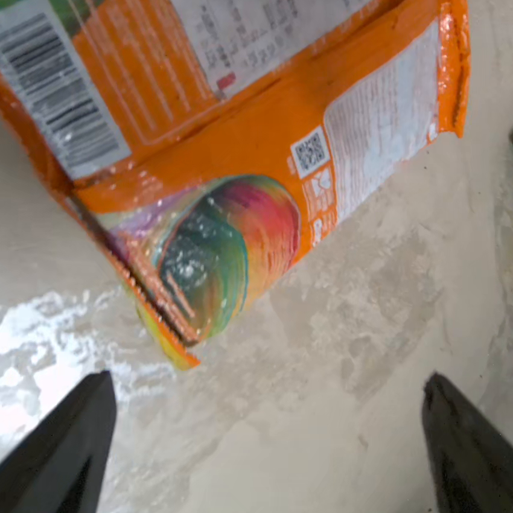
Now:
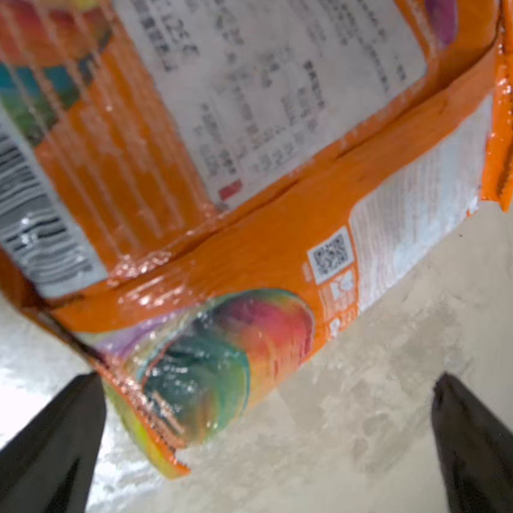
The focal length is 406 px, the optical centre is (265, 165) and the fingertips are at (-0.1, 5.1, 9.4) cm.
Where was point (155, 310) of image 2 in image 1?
[169, 189]
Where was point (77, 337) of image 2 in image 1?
[98, 221]
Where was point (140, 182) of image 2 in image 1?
[155, 70]
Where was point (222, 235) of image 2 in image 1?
[220, 121]
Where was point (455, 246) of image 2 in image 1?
[421, 178]
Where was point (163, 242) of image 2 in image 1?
[174, 125]
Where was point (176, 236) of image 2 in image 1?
[184, 120]
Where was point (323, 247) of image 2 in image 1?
[303, 143]
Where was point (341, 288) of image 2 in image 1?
[320, 185]
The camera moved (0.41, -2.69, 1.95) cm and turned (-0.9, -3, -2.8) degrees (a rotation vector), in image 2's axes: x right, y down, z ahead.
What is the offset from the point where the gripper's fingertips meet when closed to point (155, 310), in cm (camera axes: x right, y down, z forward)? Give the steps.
In image 1: (169, 189)
Lens distortion: small
Corrected for the turn = (169, 189) rotated by (0.9, 3, 2.8) degrees = (190, 178)
Shift in y = 178 - 310 = -132 px
Pixels from centre = 178 - 165 = 13 px
Depth = (focal length * move down - pixels from centre * move ahead) / shift = (406 * (-2.69) - 13 * 1.95) / (-132) = (-1092.14 - 25.35) / (-132) = -1117.49 / (-132) = 8.5 cm
Right of the camera: about -2.3 cm
Down from the camera: about 2.8 cm
From the fingertips = (right, down, depth) - fingertips = (-2.3, 2.8, 8.5) - (-0.1, 5.1, 9.4) = (-2.2, -2.3, -0.9) cm
Between the fingers? no
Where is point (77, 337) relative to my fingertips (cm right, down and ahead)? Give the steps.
In image 1: (98, 221)
Lens distortion: small
Corrected for the turn = (98, 221) rotated by (0.9, 3, 2.8) degrees = (120, 206)
Shift in y = 206 - 337 = -131 px
Pixels from centre = 206 - 165 = 41 px
Depth = (focal length * move down - pixels from centre * move ahead) / shift = (406 * (-2.69) - 41 * 1.95) / (-131) = (-1092.14 - 79.95) / (-131) = -1172.09 / (-131) = 8.9 cm
Right of the camera: about -4.1 cm
Down from the camera: about 3.5 cm
From the fingertips = (right, down, depth) - fingertips = (-4.1, 3.5, 8.9) - (-0.1, 5.1, 9.4) = (-4.0, -1.6, -0.5) cm
Between the fingers? maybe
